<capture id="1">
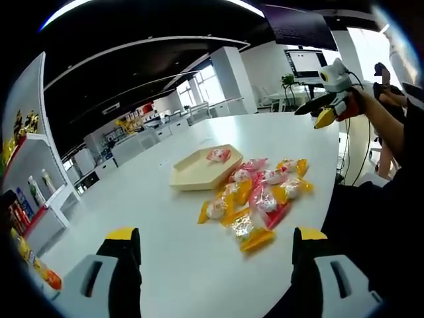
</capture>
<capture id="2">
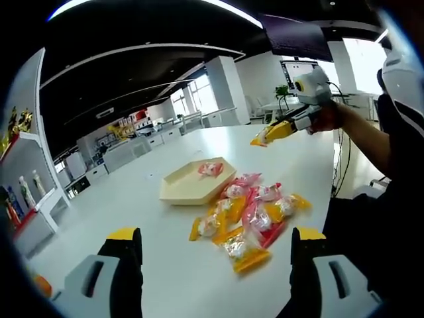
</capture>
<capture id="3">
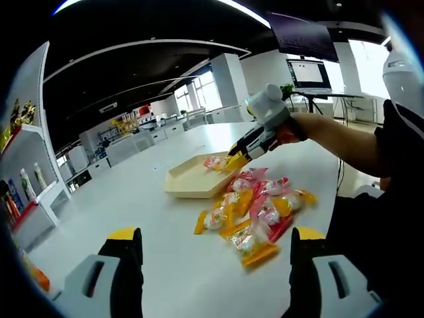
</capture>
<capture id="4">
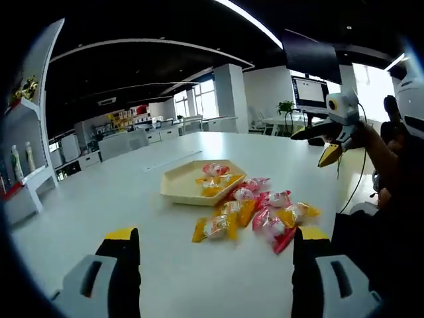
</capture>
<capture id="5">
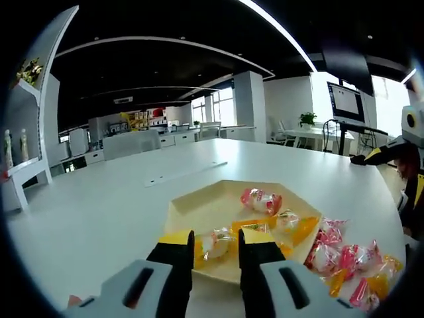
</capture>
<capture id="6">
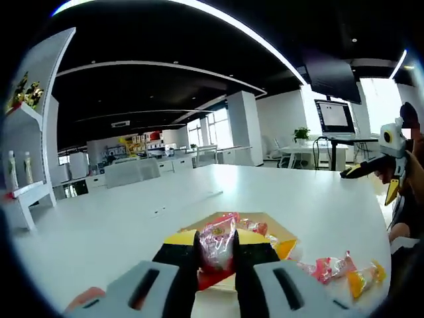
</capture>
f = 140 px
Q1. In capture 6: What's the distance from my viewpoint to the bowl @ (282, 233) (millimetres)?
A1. Somewhere near 204 millimetres.

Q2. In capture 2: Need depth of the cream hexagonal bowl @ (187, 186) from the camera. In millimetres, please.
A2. Estimated at 377 millimetres.

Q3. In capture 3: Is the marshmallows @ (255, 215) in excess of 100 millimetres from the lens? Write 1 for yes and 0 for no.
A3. 1

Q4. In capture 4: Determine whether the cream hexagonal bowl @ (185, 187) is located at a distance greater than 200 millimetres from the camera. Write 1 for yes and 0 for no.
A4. 1

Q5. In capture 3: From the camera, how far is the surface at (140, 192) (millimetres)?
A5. I'd say 396 millimetres.

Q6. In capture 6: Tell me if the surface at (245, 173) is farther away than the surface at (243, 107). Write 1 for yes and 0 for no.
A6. 0

